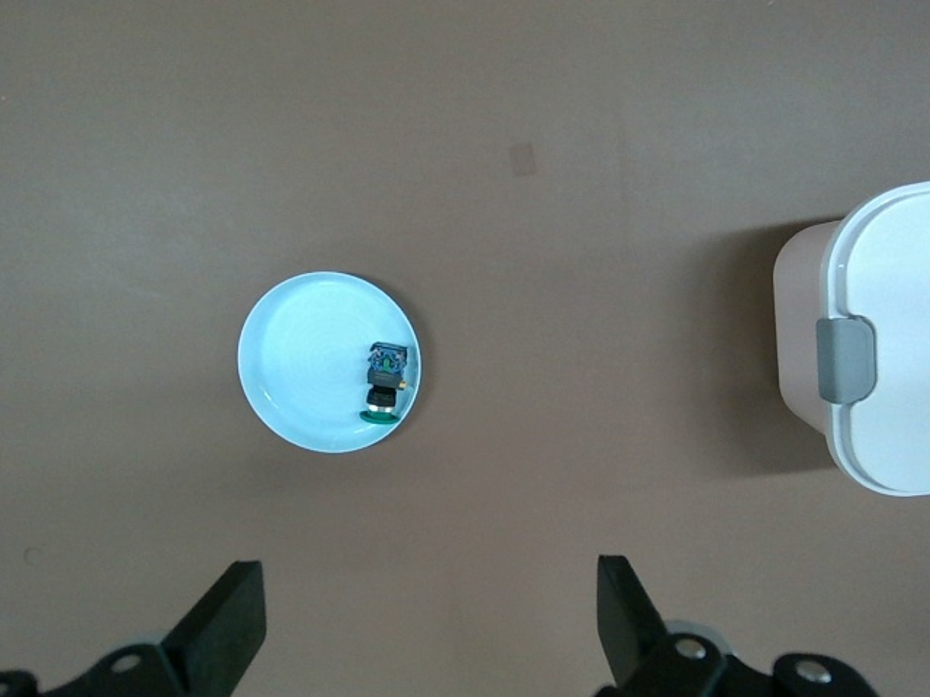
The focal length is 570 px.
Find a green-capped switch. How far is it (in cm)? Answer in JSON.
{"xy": [385, 379], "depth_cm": 55.0}
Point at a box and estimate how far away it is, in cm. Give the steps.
Position in the image: (872, 349)
Edges: (852, 214), (852, 477)
Size in pixels = 477 − 214 = 263 px
Actual size ≈ 19.9 cm
Depth = focal length × actual size / size in pixels = 570 × 19.9 / 263 = 43.1 cm
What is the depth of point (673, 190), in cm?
54.0
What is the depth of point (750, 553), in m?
0.60
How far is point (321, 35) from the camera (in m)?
0.53
